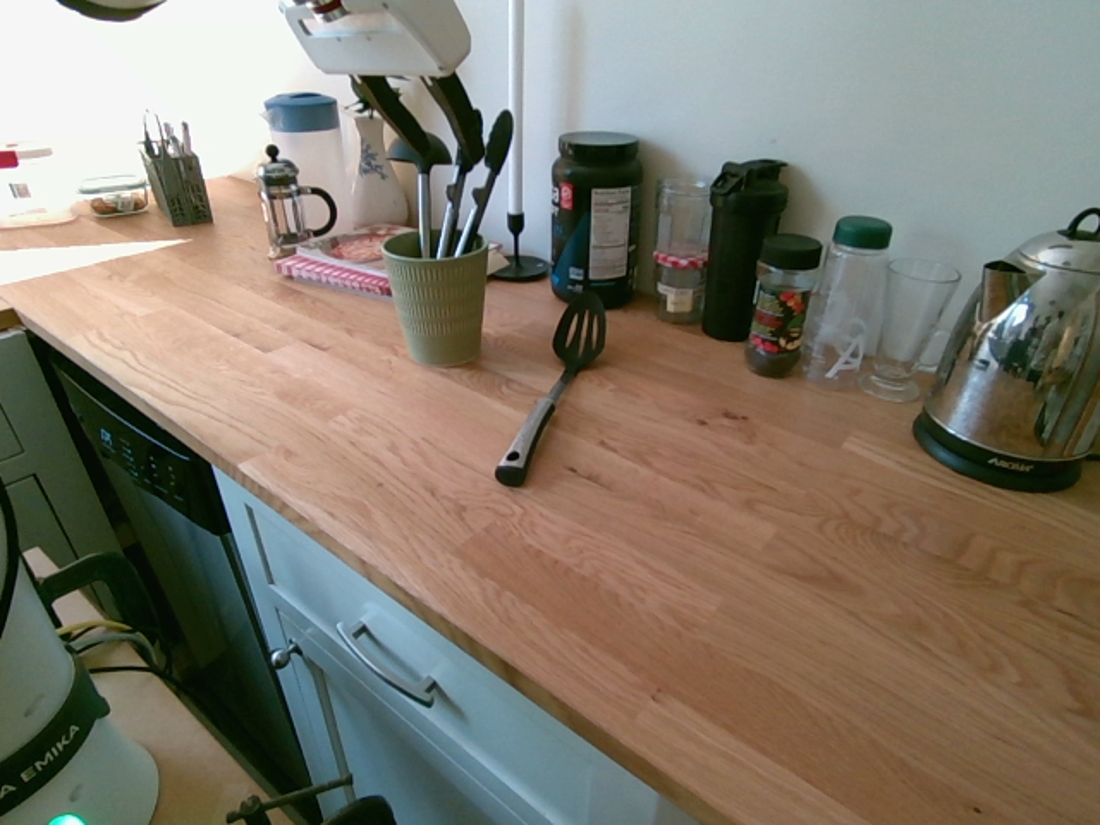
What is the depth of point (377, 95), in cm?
63.6
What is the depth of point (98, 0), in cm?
45.3
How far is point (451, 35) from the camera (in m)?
0.515
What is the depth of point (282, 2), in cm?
58.4
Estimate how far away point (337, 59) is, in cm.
60.9
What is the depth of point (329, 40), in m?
0.591
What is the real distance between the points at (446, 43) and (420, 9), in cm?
2.9
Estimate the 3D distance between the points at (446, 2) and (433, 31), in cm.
2.3
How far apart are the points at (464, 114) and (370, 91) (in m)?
0.104
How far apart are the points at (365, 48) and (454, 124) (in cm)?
9.2
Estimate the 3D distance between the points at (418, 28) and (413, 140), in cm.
18.1
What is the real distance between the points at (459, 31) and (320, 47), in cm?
16.8
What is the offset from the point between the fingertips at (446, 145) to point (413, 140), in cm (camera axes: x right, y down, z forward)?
-3.5, -1.0, 1.3
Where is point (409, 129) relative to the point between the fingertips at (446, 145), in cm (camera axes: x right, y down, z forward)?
-3.7, -1.8, 0.7
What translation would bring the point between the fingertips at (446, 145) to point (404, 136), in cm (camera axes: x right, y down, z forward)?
-4.2, -1.2, 1.0
